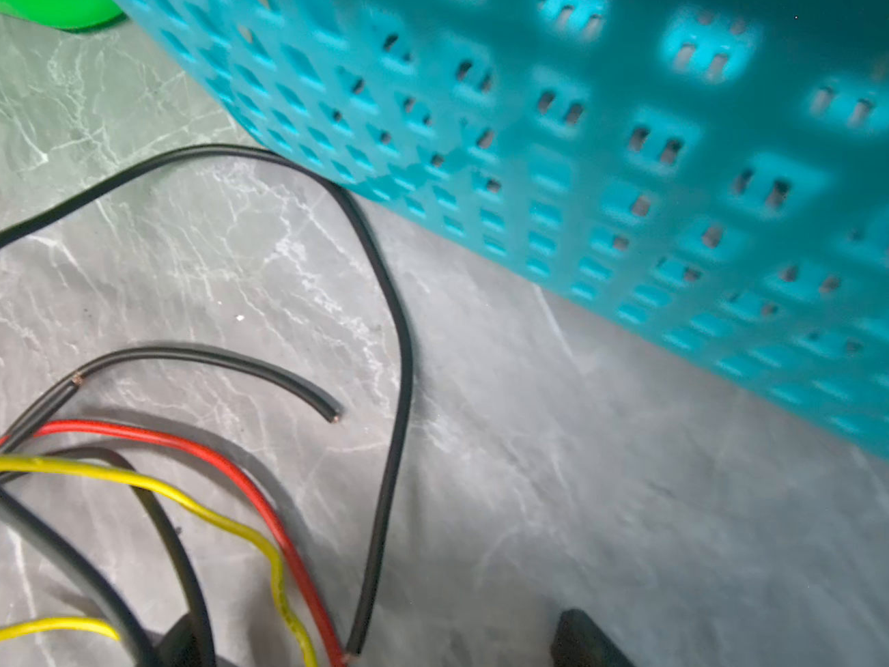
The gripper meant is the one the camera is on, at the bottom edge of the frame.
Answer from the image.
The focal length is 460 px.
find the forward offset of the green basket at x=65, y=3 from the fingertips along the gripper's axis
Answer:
Roughly 5.4 inches.
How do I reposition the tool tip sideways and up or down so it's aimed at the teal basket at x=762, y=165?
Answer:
1.3 inches to the right / 3.4 inches up.
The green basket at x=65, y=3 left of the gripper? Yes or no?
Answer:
Yes.
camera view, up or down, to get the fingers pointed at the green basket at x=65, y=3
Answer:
Up.
